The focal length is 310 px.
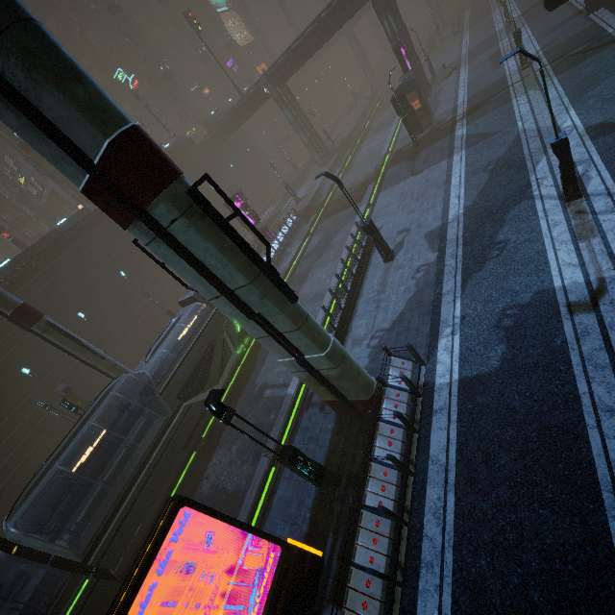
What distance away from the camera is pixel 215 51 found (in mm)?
62844

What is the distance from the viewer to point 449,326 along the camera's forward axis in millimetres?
11164

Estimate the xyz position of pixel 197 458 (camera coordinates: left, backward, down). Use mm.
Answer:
(6116, -17094, 8413)

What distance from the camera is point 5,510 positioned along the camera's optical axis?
22.7m

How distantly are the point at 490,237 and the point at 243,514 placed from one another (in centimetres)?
1482

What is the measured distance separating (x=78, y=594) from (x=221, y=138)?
152 feet

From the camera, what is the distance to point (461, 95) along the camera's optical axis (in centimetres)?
2636

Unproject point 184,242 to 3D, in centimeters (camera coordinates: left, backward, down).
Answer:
(274, -682, -144)

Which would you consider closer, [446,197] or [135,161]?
[135,161]

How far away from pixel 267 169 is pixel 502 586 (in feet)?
181

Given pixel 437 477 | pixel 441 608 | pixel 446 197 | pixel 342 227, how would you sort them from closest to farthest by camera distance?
1. pixel 441 608
2. pixel 437 477
3. pixel 446 197
4. pixel 342 227

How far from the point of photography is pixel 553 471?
6.82 metres

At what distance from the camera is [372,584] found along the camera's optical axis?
23.3 ft

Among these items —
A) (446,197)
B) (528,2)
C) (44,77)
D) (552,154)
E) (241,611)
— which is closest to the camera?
(44,77)

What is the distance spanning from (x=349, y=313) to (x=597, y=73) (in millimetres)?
18060

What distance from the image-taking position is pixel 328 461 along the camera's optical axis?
10531 mm

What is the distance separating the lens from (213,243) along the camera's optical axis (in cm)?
657

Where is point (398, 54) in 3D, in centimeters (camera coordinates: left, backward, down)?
(-799, -2705, -2227)

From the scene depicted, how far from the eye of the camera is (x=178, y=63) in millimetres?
56812

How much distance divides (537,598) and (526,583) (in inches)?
9.2

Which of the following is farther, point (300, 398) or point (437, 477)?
point (300, 398)

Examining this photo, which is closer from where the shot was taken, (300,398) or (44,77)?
(44,77)

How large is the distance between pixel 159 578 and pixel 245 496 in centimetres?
571
